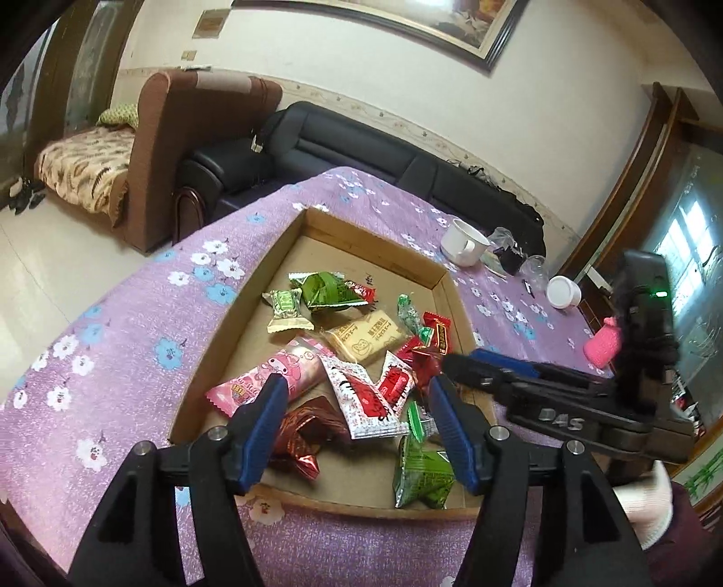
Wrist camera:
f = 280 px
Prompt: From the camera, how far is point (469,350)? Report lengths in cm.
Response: 25.3 centimetres

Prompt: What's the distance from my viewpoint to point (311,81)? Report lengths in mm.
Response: 1329 millimetres

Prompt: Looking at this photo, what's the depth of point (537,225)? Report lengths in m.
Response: 1.445 metres

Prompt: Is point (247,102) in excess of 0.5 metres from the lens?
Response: yes

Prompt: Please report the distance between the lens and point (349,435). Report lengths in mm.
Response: 138 millimetres

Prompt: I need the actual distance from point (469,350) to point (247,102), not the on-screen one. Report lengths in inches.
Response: 62.2 inches

